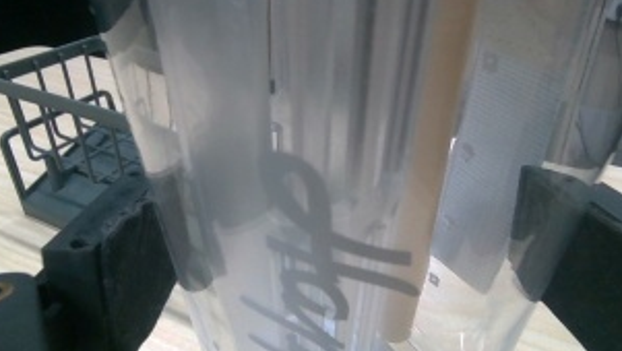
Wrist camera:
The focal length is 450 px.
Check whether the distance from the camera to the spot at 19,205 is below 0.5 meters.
yes
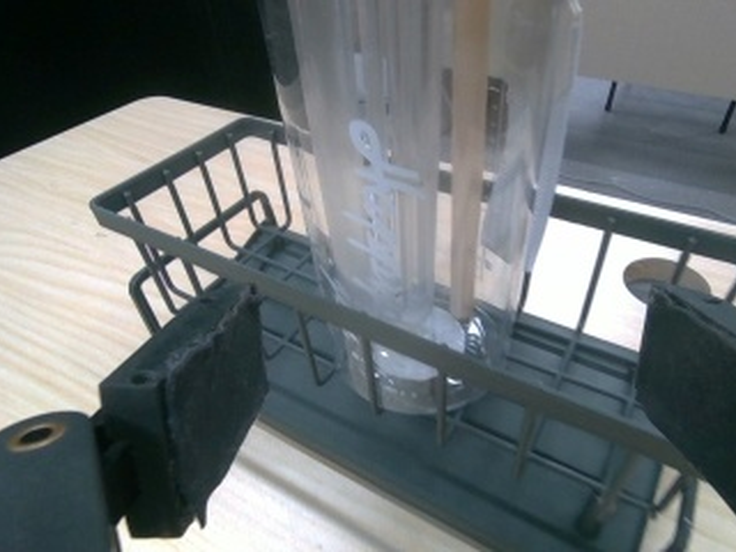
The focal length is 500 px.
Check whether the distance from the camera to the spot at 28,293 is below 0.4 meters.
yes
